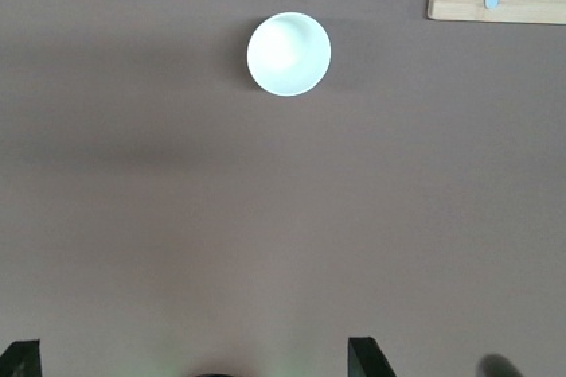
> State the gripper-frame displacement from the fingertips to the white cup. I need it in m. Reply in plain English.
My fingers reach the white cup once I move 0.078 m right, 0.130 m up and 0.398 m forward.
